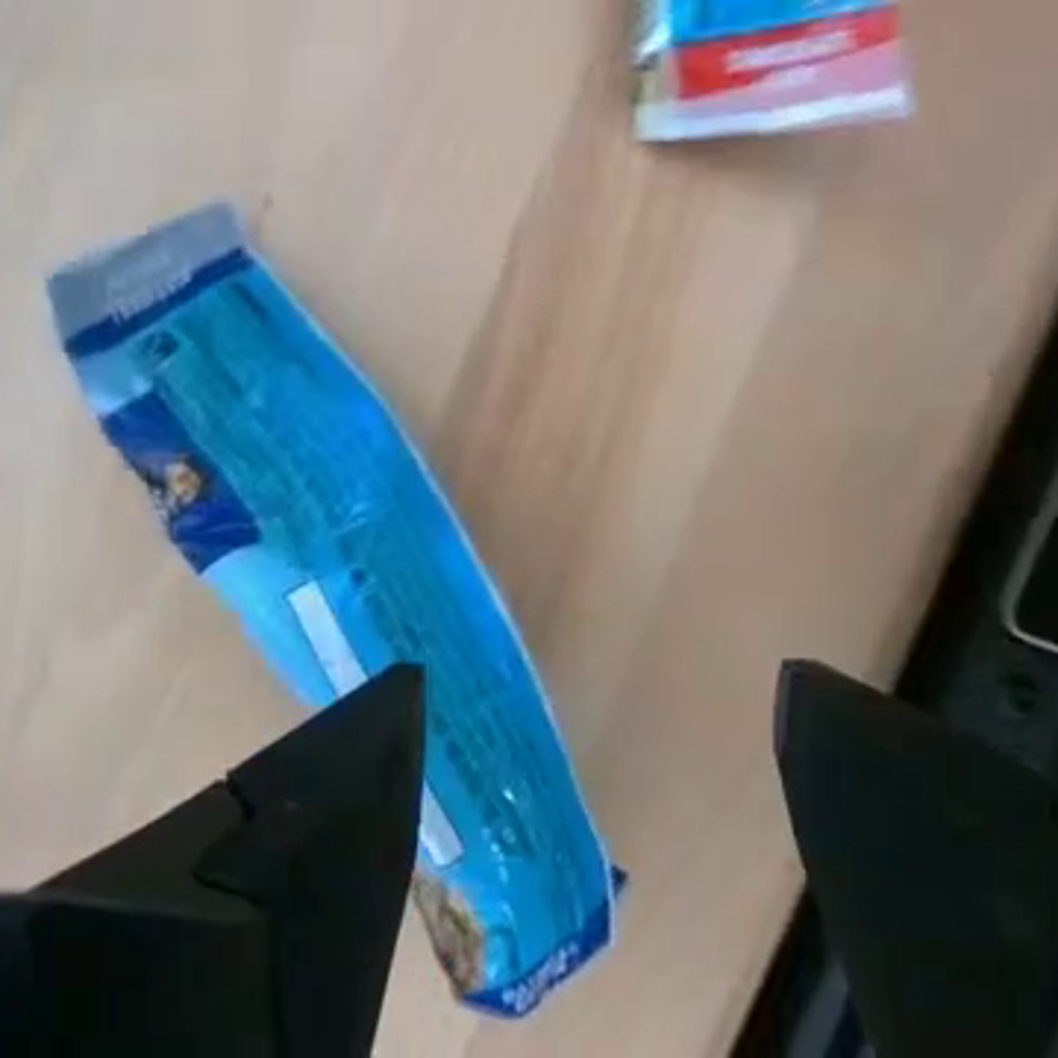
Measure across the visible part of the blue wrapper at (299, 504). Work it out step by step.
Physical span ≈ 13.0 cm
Endpoints: (133, 242), (587, 957)
Apparent span = √((587 - 133)² + (957 - 242)²) = 847 px
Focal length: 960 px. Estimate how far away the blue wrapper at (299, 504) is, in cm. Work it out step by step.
Distance from the camera = focal length · physical span / apparent span = 960 · 13.0 / 847 = 14.7 cm
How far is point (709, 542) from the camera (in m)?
0.173
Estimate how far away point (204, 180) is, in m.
0.159
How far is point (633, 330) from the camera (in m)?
0.167
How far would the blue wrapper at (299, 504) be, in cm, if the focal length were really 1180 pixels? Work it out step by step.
Distance from the camera = focal length · physical span / apparent span = 1180 · 13.0 / 847 = 18.1 cm
